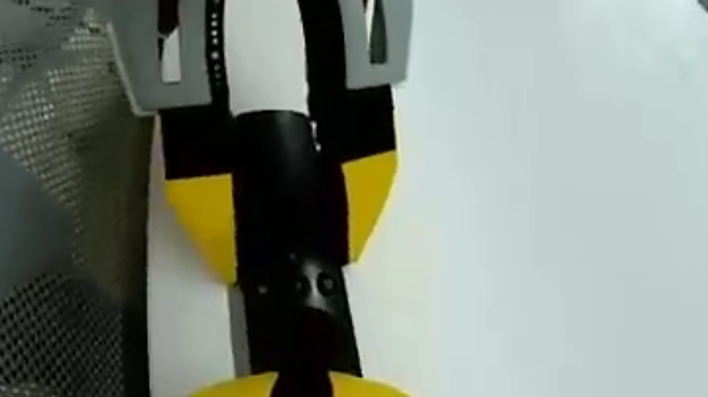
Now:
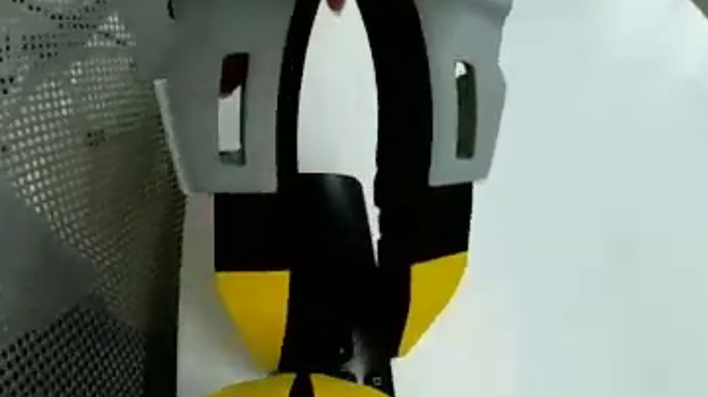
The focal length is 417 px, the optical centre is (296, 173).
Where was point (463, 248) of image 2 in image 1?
[390, 147]
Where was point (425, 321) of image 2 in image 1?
[368, 224]
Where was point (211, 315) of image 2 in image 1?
[175, 238]
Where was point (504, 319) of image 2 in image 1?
[456, 234]
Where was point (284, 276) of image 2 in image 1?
[226, 179]
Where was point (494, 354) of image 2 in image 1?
[449, 267]
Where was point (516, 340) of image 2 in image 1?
[471, 254]
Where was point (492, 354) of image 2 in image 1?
[447, 267]
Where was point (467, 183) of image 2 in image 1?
[384, 86]
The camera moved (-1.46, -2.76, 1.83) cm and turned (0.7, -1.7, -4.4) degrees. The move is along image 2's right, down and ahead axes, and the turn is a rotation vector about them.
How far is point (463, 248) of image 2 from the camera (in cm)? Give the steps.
Match in image 1: (390, 147)
Lens distortion: too large to triangulate
Estimated depth: about 12.0 cm
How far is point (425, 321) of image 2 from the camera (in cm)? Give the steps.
Match in image 1: (368, 224)
Lens distortion: too large to triangulate
Estimated depth: about 12.8 cm
